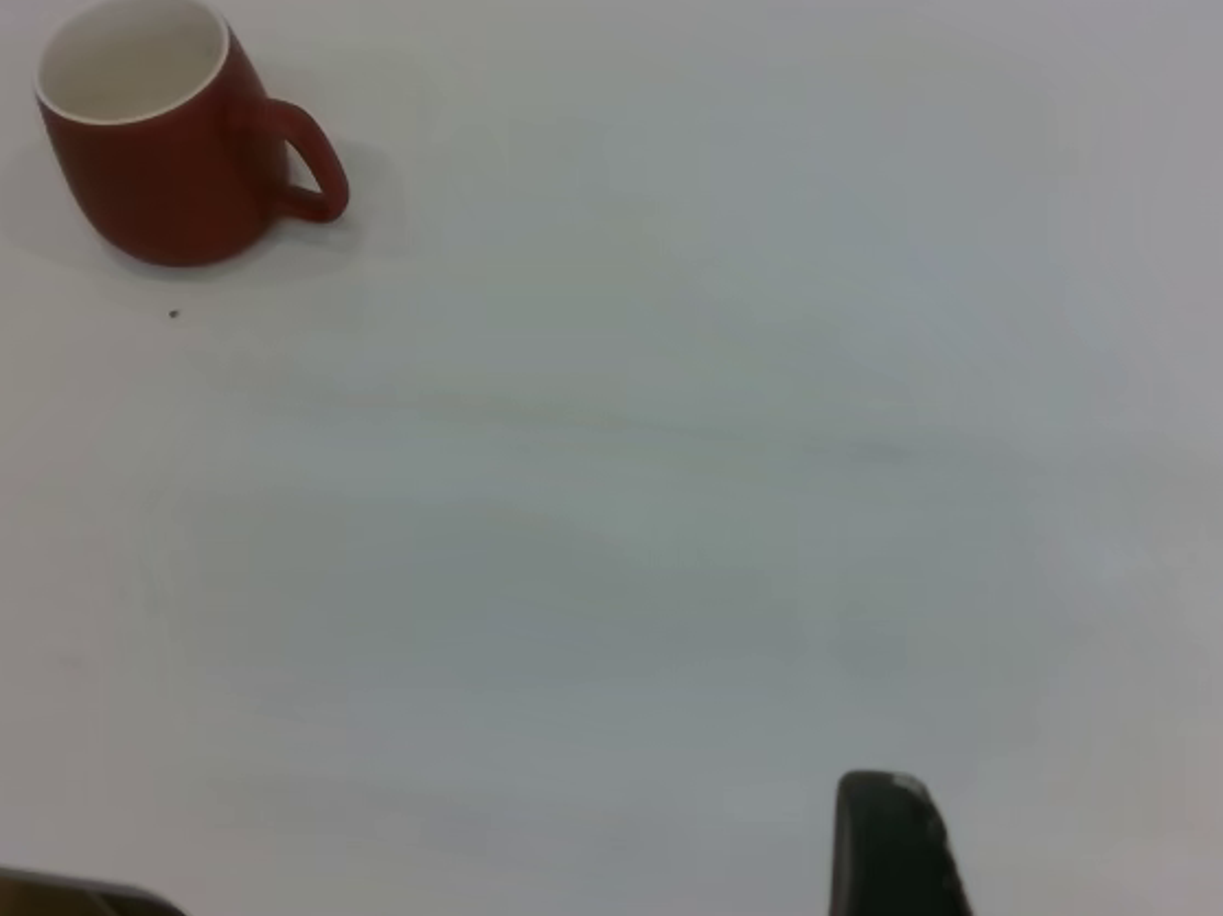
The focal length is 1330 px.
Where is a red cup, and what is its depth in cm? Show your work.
Location: (167, 130)
Edges: (64, 174), (264, 91)
Size in pixels = √((264 − 64)² + (174 − 91)²) = 217 px
Actual size ≈ 9.2 cm
Distance = focal length × actual size ÷ size in pixels = 1330 × 9.2 ÷ 217 = 56.4 cm
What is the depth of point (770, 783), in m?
0.480
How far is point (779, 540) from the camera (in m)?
0.527
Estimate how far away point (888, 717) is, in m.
0.490
